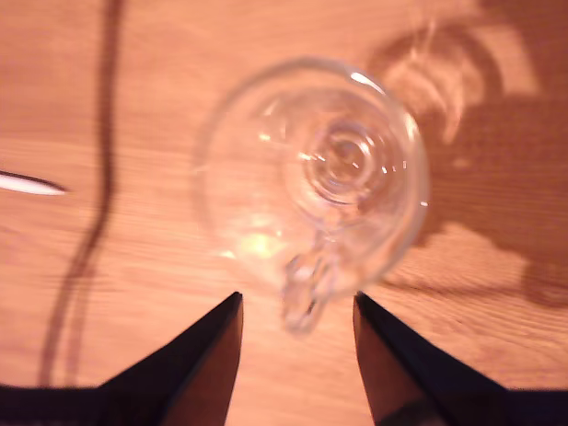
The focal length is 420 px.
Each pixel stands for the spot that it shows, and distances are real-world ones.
how far away is the spot at x=5, y=155 from the spot at x=230, y=259
No need to be exact. Answer: 163 mm or so.
Tell me the distance from the viewpoint to the spot at x=354, y=201. No need to be exact. Answer: Looks like 219 mm.
The spot at x=230, y=259 is how far from the camera? No need to be exact. Answer: I'd say 244 mm.
Which is nearer to the camera, would you say: the spot at x=439, y=51 or the spot at x=5, y=155? Answer: It looks like the spot at x=439, y=51 is nearer.
What depth does the camera see the spot at x=328, y=136 at? No need to be exact. Answer: I'd estimate 217 mm.
